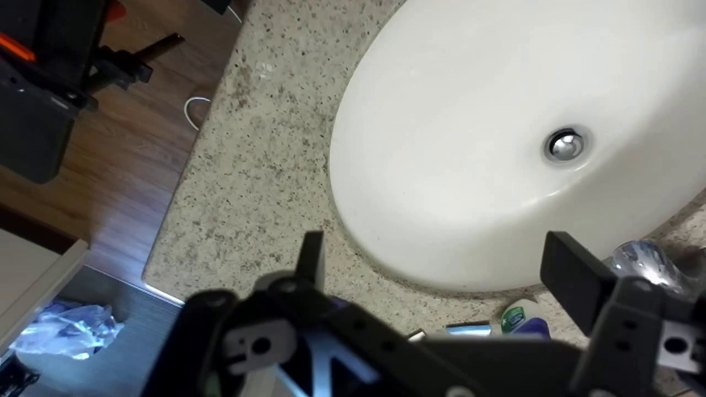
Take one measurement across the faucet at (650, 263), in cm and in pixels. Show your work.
Actual span ≈ 6.4 cm
Opposite edges: (613, 251), (685, 276)
Apparent span = √((685 − 613)² + (276 − 251)²) = 76 px
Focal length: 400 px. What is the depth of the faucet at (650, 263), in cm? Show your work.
Distance from the camera = focal length × actual span / apparent span = 400 × 6.4 / 76 = 33.7 cm
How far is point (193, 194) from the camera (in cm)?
43.7
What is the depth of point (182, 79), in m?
1.283
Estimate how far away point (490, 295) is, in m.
0.485
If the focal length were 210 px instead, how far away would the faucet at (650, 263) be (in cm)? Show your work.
Distance from the camera = focal length × actual span / apparent span = 210 × 6.4 / 76 = 17.7 cm
